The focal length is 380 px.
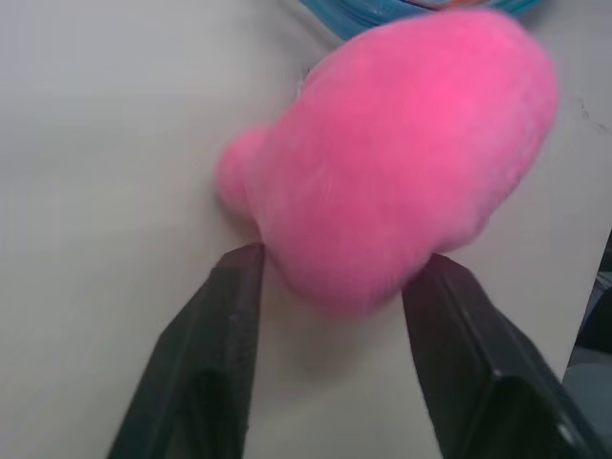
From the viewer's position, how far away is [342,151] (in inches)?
3.08

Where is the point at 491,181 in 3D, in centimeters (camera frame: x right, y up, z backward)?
(4.0, 1.1, -8.1)

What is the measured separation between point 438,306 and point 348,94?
49 millimetres

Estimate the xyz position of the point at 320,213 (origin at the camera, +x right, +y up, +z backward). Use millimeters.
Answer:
(3, 4, -77)

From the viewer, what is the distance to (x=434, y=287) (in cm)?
7.2

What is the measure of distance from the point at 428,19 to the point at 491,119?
3.2 cm

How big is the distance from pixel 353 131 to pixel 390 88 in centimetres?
1.3

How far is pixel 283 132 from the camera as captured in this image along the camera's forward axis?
92 mm

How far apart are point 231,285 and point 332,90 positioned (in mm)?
49

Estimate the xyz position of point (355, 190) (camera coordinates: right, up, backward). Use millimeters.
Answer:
(10, 8, -75)

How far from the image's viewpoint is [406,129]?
7.6 centimetres

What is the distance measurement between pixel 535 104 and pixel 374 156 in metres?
0.04

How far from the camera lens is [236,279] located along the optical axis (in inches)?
2.83

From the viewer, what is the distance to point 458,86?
7.9cm

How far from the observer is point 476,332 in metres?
0.06

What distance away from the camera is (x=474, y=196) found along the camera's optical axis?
0.08 meters

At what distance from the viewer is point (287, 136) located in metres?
0.09
